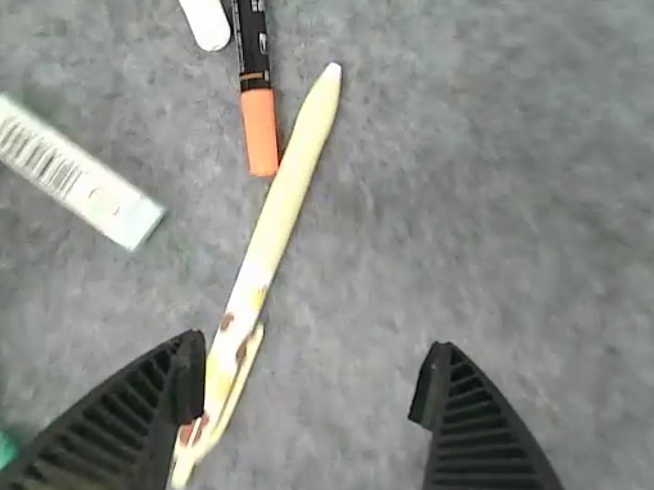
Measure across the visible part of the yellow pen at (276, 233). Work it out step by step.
True span ≈ 15.0 cm
Endpoints: (183, 486), (339, 66)
Span in the image = sqrt((339 - 183)^2 + (486 - 66)^2) = 448 px
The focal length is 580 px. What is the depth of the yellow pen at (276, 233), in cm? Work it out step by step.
Depth = focal length * true span / span in the image = 580 * 15.0 / 448 = 19.4 cm
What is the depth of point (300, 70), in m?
0.192
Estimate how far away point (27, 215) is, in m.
0.192
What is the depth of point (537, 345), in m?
0.202
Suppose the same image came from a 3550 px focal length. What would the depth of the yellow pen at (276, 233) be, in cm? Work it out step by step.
Depth = focal length * true span / span in the image = 3550 * 15.0 / 448 = 118.9 cm
